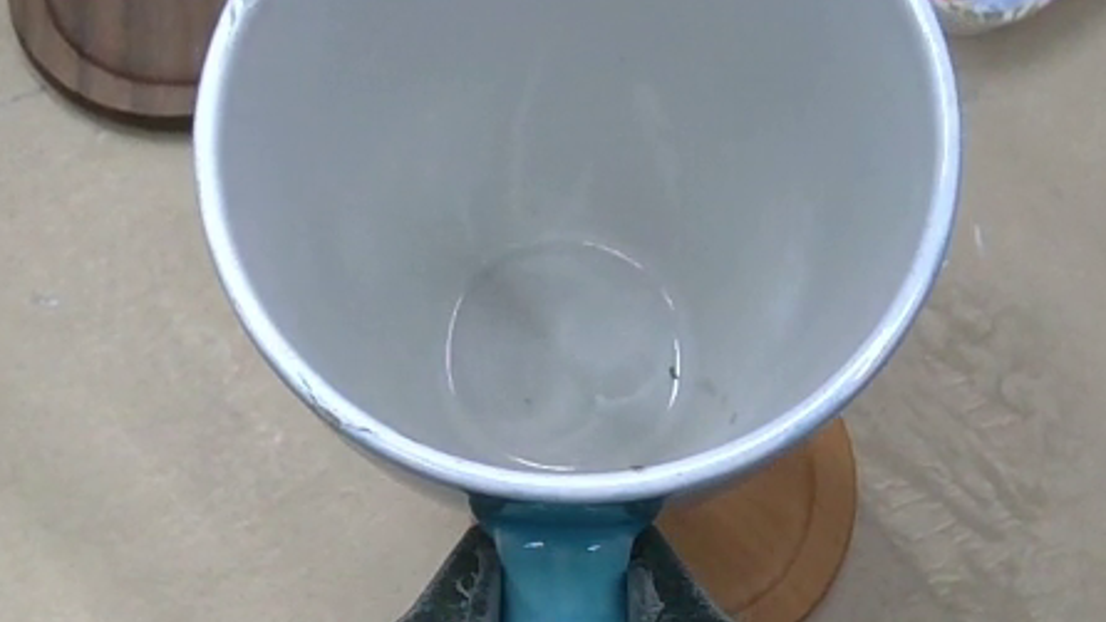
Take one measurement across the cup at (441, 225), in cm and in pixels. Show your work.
Actual size ≈ 7.2 cm
Edges: (201, 88), (806, 434)
Size in the image = √((806 − 201)² + (434 − 88)²) = 697 px
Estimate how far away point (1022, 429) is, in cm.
26.4
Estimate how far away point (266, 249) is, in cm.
11.8
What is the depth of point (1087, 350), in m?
0.271
